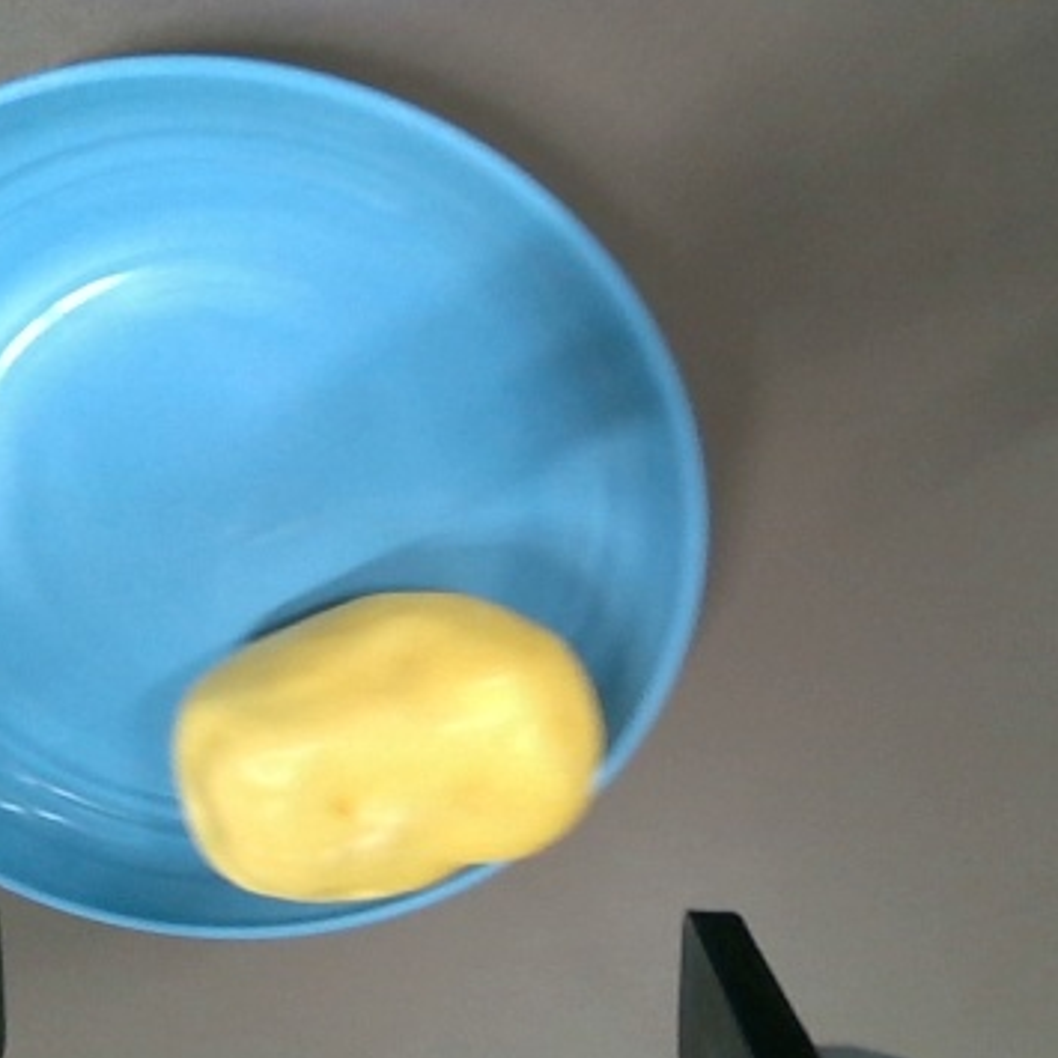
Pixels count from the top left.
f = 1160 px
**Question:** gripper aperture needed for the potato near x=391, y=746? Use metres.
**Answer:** Something like 0.060 m.

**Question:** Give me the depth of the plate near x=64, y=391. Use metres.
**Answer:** Maybe 0.241 m.

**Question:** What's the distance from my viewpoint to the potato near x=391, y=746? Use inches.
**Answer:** 8.7 in, roughly.

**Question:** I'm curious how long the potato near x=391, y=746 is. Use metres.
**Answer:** around 0.088 m

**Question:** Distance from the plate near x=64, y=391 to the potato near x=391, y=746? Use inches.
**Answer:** That's roughly 3.9 in.

